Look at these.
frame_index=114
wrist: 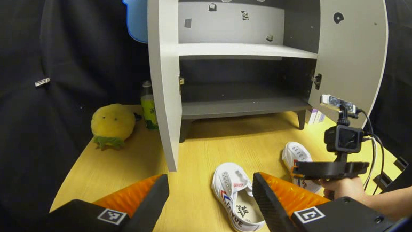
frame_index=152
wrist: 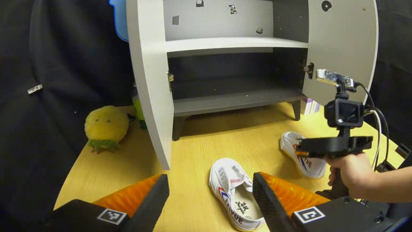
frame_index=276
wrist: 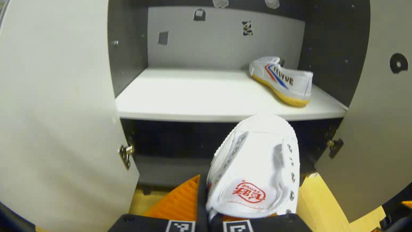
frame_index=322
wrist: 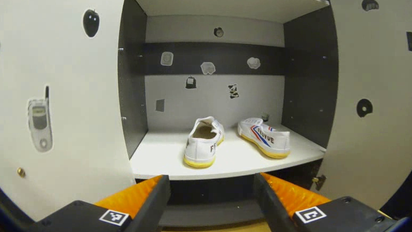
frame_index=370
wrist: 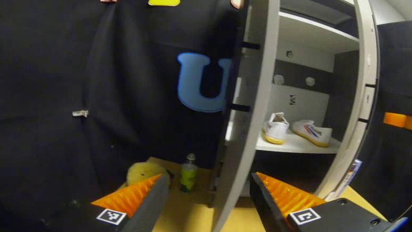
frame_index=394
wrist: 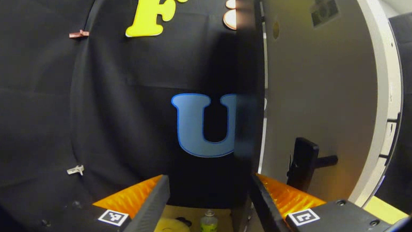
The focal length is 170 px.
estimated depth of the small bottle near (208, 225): 0.48 m
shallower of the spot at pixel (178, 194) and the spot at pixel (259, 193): the spot at pixel (259, 193)
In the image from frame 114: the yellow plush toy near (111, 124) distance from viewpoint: 0.47 m
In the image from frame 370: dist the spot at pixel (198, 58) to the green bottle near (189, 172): 0.56 m
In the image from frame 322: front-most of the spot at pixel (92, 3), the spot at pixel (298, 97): the spot at pixel (92, 3)
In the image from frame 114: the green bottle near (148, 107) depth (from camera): 0.57 m
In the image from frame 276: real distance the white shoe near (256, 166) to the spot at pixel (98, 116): 0.21 m
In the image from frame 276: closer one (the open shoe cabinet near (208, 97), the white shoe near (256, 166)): the white shoe
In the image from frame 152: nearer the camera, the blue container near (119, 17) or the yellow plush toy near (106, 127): the yellow plush toy
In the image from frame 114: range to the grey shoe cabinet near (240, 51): 0.43 m
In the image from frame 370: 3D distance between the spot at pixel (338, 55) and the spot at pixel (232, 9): 0.59 m
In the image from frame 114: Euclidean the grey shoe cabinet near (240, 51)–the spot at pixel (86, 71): 0.77 m
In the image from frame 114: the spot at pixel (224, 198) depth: 0.32 m
